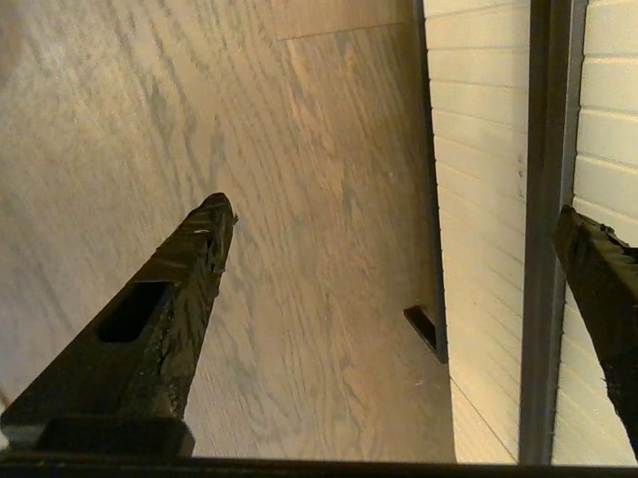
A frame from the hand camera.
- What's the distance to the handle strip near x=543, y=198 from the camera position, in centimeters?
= 20.7
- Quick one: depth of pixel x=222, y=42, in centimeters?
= 38.9
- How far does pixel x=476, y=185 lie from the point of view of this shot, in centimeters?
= 29.2
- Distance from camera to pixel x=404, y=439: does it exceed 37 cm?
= yes
